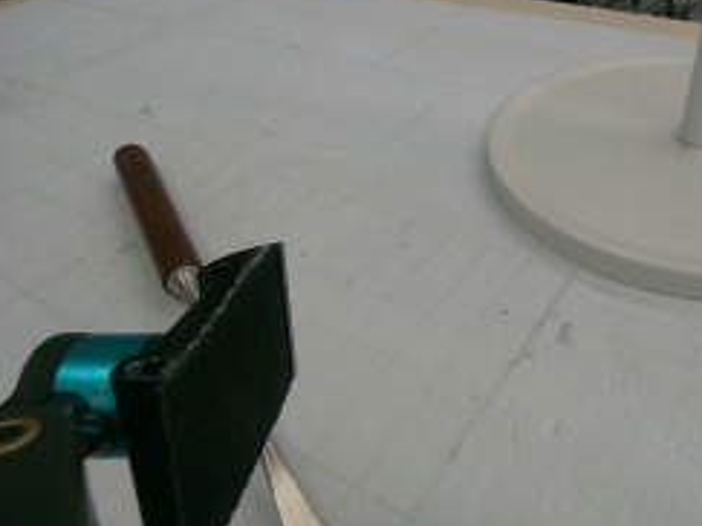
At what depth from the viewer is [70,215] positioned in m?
0.333

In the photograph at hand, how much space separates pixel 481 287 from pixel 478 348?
0.032m

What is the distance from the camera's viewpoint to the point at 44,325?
273 mm

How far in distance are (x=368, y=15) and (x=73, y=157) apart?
25.1cm

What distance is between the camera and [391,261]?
0.884 ft

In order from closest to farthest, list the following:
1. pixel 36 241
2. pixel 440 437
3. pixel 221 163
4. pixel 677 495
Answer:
1. pixel 677 495
2. pixel 440 437
3. pixel 36 241
4. pixel 221 163

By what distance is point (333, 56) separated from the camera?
45.0 centimetres

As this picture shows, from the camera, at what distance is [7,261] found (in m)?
0.311

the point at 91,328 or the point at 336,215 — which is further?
the point at 336,215

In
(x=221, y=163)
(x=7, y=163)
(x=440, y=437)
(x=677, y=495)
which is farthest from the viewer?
(x=7, y=163)

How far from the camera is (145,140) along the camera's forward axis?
385 millimetres

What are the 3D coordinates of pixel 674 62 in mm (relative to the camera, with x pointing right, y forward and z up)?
(196, 354, 123)

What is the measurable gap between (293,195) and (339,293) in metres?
0.078

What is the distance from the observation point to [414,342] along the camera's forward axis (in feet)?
0.762

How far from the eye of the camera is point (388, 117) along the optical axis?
1.212ft

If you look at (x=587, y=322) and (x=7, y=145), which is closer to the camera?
(x=587, y=322)

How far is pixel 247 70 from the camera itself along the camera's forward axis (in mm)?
447

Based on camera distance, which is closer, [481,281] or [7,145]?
[481,281]

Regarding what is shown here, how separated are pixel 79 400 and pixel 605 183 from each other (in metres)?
0.248

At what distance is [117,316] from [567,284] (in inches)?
7.15

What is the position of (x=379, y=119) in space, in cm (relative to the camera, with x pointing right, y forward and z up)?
(1.8, 36.7, 8.3)

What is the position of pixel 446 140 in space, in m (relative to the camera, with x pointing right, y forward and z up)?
(0.053, 0.339, 0.067)

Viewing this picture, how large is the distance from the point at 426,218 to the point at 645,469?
5.86 inches
